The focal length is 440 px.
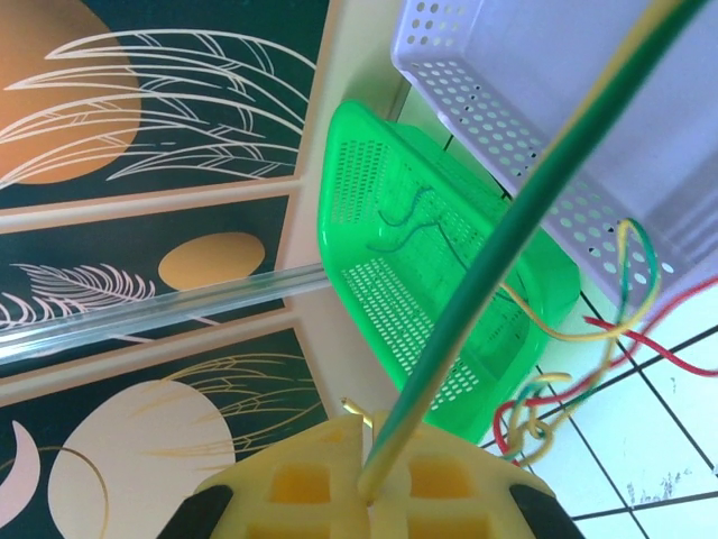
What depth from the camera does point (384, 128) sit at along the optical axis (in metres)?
0.445

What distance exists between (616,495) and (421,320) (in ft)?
0.916

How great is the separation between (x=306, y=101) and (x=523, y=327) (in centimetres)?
37.3

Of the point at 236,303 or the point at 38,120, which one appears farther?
the point at 236,303

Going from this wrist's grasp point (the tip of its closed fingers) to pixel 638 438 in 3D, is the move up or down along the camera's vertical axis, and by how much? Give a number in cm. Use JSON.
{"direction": "down", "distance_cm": 10.7}

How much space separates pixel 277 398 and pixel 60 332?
14.45 inches

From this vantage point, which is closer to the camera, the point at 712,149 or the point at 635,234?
the point at 712,149

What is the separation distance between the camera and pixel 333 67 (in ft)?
1.740

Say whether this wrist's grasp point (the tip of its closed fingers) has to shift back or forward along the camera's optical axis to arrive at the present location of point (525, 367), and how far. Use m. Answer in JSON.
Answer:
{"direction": "forward", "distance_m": 0.252}

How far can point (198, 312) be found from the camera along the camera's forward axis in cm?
80.2

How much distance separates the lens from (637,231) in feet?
1.060

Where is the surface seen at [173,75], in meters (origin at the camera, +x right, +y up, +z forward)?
(-0.193, 0.206, 0.457)

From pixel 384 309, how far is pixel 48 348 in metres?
0.543

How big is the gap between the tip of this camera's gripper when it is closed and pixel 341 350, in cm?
76.3

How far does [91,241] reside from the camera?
23.62 inches

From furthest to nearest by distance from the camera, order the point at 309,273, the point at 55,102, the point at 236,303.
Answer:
the point at 309,273 > the point at 236,303 > the point at 55,102

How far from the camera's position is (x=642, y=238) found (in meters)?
0.319

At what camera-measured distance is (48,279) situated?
2.051ft

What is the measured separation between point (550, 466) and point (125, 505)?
1.884 feet

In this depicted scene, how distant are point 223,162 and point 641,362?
515 millimetres

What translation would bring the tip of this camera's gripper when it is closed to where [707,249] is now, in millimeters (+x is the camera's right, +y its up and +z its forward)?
(236, 51, 206)

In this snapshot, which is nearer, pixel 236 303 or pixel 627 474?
pixel 627 474

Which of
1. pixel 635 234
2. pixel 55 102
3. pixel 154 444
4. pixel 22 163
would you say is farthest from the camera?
pixel 154 444

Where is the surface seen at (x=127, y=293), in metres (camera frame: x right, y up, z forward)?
(-0.383, -0.032, 0.730)

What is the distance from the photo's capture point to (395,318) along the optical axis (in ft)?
1.944

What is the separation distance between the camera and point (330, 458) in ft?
0.235

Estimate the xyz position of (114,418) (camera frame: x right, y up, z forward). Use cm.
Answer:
(-37.9, -22.4, 68.2)
